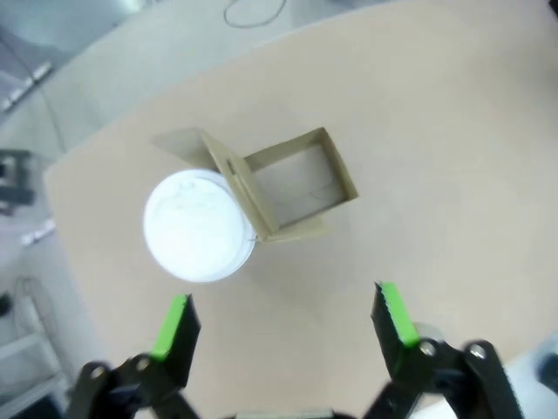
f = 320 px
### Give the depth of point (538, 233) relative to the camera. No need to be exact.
Its depth is about 37 cm.

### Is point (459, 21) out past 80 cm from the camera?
no

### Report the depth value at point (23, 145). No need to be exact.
About 153 cm from the camera.

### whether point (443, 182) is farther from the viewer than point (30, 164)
no

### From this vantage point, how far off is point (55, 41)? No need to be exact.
Looks like 152 cm.

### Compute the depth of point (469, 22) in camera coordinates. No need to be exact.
That's 38 cm.

